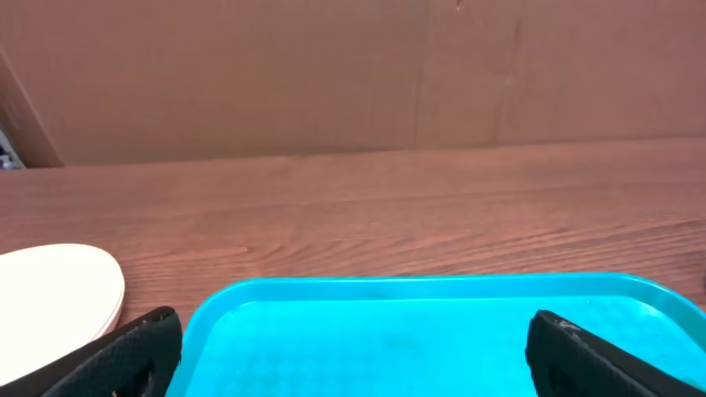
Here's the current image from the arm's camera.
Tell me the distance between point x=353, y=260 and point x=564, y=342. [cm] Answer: ~30.4 centimetres
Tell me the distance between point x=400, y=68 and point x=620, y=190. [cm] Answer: ~36.0 centimetres
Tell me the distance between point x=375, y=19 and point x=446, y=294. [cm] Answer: ~40.3 centimetres
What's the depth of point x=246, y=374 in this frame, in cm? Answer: Estimated at 26.6 centimetres.
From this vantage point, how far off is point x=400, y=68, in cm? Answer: About 56.0 centimetres.
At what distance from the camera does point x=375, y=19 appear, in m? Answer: Close to 0.519 metres.
